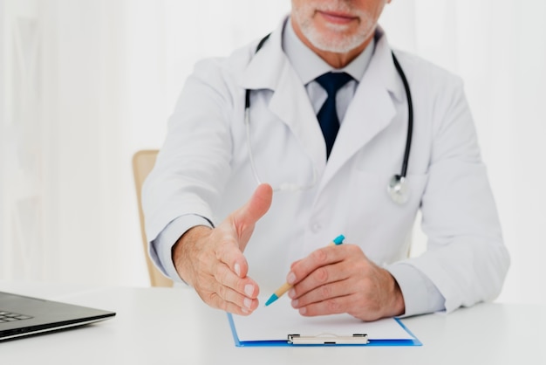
Longest visible extent of the metal clip on clipboard near column 328, row 340 (centimeters)? A rough figure will do. Say it as you would aloud.
ten centimetres
The stethoscope — how wide is it in reality (centimeters)? A rough figure will do. Say it as you would aloud.
twenty-eight centimetres
Give me the depth of the blue clipboard near column 328, row 343. Answer in centimeters. A rough figure will do. Say it as you would aloud.
one hundred thirty-nine centimetres
Distance from the metal clip on clipboard near column 328, row 340 to the lab coat sleeve near column 460, row 211 (centimeters)? A rough figure will do. Say it as you would aloud.
fifty-four centimetres
